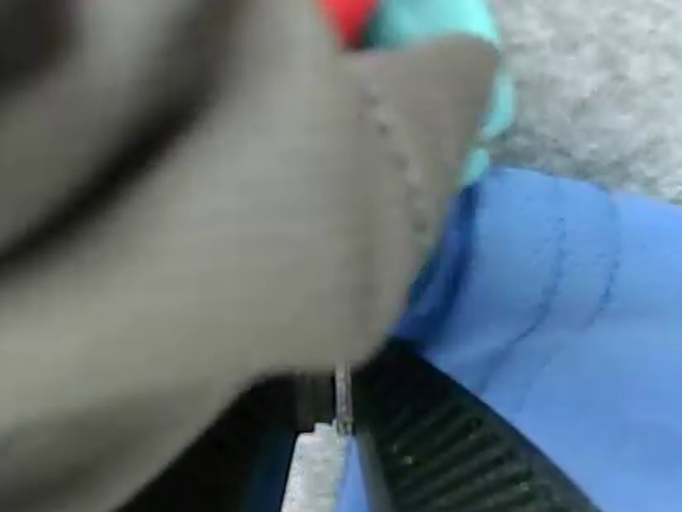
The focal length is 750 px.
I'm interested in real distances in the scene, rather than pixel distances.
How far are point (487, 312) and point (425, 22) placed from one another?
2.00 inches

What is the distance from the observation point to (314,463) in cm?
14.1

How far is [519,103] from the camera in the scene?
10.1 cm

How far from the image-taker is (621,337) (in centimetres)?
11.8

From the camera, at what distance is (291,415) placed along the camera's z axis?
112mm

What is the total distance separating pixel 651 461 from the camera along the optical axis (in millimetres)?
127

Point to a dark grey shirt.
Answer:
(101, 152)

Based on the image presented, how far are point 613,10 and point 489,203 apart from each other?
3.1cm

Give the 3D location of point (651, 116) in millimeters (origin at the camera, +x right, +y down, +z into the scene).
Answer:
(43, -19, 101)

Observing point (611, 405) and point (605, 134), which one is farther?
point (611, 405)

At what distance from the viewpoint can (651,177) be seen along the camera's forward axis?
10.6cm

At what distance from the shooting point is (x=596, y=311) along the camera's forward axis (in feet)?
0.38

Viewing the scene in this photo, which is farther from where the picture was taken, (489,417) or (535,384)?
(535,384)

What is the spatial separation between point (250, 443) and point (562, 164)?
57 mm

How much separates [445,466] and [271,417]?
0.081 feet

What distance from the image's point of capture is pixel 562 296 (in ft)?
0.38

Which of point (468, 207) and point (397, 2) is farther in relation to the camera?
point (468, 207)

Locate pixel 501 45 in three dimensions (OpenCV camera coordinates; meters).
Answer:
(0.021, -0.028, 0.097)
